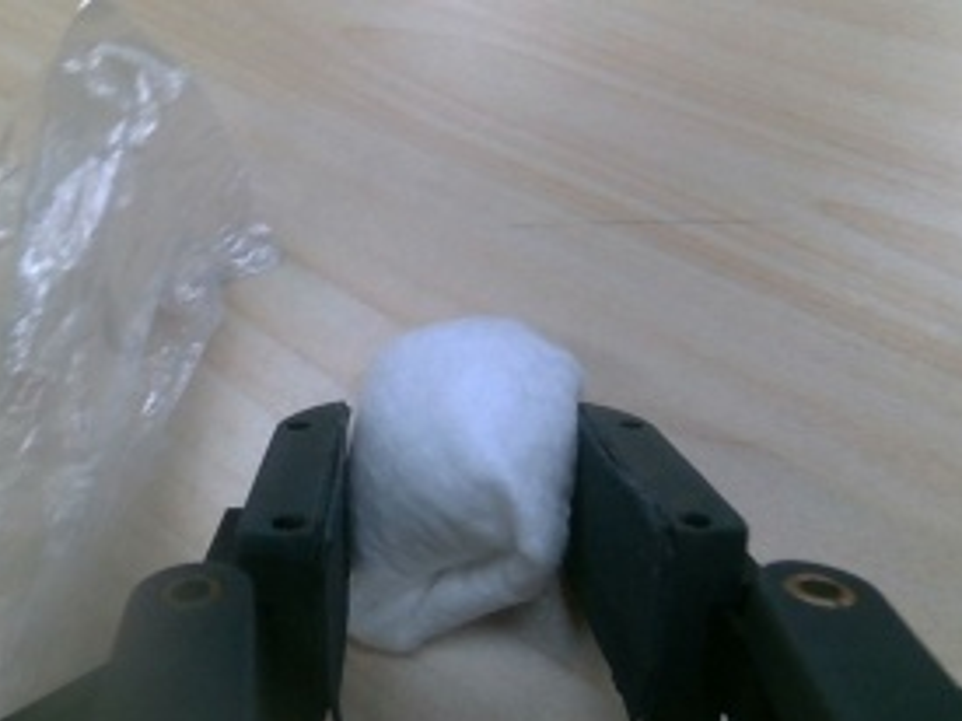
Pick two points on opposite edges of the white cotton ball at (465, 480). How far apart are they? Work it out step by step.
True span ≈ 3.8 cm
Edges: (465, 320), (465, 621)
Span in the image = 621 - 320 = 301 px
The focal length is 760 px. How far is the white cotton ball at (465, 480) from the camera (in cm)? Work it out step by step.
Distance = focal length * true span / span in the image = 760 * 3.8 / 301 = 9.6 cm
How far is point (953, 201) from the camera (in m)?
0.131
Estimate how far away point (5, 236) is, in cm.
11.4
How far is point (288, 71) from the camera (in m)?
0.160
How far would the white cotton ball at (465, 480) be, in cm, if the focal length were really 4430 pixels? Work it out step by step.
Distance = focal length * true span / span in the image = 4430 * 3.8 / 301 = 55.9 cm
